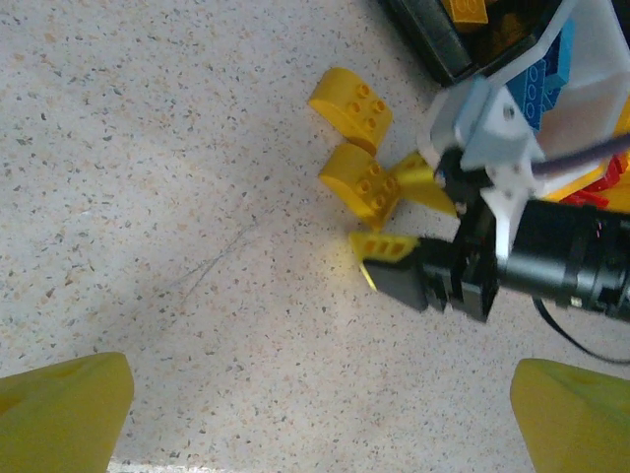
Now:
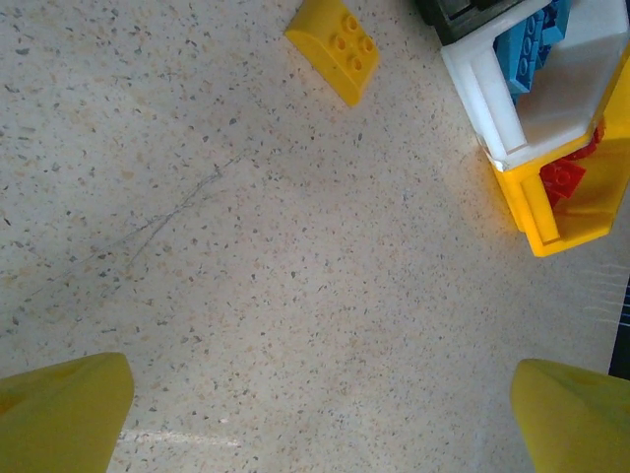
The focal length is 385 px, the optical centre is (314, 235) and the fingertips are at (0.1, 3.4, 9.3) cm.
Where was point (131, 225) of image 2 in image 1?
[184, 268]
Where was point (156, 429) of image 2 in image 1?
[204, 449]
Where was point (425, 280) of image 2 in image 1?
[453, 314]
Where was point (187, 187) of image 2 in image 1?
[230, 235]
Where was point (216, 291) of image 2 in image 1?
[255, 324]
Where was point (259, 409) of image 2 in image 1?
[296, 436]
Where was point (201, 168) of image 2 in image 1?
[241, 219]
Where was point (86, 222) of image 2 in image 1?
[149, 267]
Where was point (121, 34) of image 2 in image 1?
[178, 118]
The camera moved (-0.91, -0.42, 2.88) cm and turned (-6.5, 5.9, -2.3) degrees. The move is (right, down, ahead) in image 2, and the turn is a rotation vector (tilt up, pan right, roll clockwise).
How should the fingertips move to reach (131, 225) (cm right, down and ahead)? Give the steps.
Match in image 1: (184, 268)
Lens distortion: small
With the camera's turn undone = (184, 268) rotated by (6.5, -5.9, 2.3) degrees = (138, 218)
Parallax in x = 138 - 131 = 7 px, too small to triangulate
Depth by eye ≈ 18.0 cm
Right of the camera = (x - centre x) · depth / focal length = (131 - 314) · 18.0 / 385 = -8.6 cm
Down from the camera = (y - centre y) · depth / focal length = (225 - 235) · 18.0 / 385 = -0.5 cm
Offset = (right, down, depth) - fingertips = (-8.6, -0.5, 18.0) - (0.1, 3.4, 9.3) = (-8.7, -3.9, 8.7) cm
Between the fingers? no
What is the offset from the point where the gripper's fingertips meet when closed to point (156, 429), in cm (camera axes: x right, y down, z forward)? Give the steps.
Match in image 1: (204, 449)
Lens distortion: small
With the camera's turn undone = (204, 449) rotated by (6.5, -5.9, 2.3) degrees = (159, 396)
Parallax in y = 396 - 429 = -33 px
Pixels from centre = 396 - 235 = 161 px
Depth = (focal length · move down - pixels from centre · move ahead) / parallax = (385 · (-0.42) - 161 · 2.88) / (-33) = (-161.7 - 463.68) / (-33) = -625.38 / (-33) = 19.0 cm
Right of the camera ≈ -8.0 cm
Down from the camera ≈ 9.7 cm
Offset = (right, down, depth) - fingertips = (-8.0, 9.7, 19.0) - (0.1, 3.4, 9.3) = (-8.1, 6.3, 9.7) cm
Between the fingers? no
